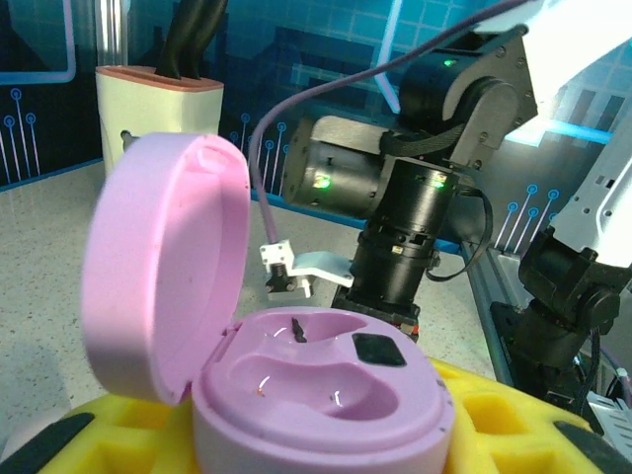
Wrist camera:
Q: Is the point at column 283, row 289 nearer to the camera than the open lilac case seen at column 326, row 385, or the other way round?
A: the open lilac case seen at column 326, row 385
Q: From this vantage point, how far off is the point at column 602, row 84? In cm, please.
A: ~59.0 centimeters
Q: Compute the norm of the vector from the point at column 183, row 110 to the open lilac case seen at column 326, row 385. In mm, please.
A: ~469 millimeters
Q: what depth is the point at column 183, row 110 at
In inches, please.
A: ~18.3 inches
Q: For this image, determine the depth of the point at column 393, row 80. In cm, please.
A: ~65.0 centimeters
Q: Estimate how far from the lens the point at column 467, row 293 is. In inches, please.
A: ~21.8 inches
